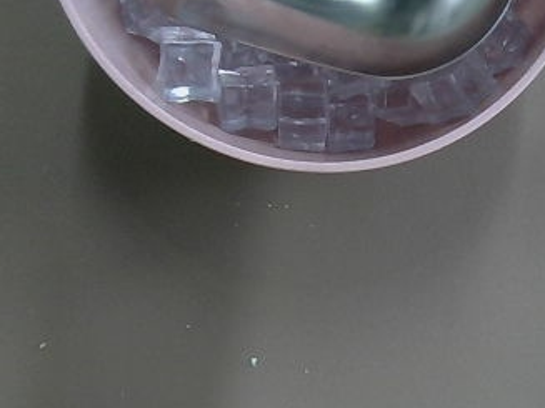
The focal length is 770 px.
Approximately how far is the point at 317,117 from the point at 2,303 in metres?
0.175

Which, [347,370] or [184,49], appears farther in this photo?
[347,370]

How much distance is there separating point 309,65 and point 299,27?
34 millimetres

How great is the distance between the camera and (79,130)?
1.254 ft

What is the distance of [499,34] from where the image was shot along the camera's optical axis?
0.295 meters

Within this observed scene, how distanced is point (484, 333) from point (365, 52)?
0.499 ft

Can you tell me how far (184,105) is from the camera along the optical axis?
0.314 metres

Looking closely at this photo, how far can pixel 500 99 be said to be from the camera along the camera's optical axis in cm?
27.3

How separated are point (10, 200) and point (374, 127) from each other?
0.176 metres

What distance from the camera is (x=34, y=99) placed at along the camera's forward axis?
0.385 metres

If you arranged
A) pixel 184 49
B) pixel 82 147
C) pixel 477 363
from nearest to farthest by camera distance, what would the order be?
pixel 184 49 → pixel 477 363 → pixel 82 147

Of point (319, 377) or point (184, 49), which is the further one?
point (319, 377)

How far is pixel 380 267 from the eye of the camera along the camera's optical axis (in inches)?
14.33

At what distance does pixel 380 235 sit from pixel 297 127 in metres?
0.074

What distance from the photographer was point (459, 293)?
359mm

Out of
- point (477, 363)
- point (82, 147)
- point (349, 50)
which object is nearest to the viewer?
point (349, 50)

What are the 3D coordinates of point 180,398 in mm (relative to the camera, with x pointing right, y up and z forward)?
(-43, -92, 367)

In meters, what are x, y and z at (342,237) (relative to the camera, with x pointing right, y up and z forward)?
(0.033, -0.016, 0.367)

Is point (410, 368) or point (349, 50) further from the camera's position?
point (410, 368)

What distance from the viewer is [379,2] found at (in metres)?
0.276

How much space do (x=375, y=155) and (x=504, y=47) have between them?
6.9 centimetres

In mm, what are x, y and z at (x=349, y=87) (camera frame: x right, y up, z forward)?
(32, 48, 321)

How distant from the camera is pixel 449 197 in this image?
0.364m
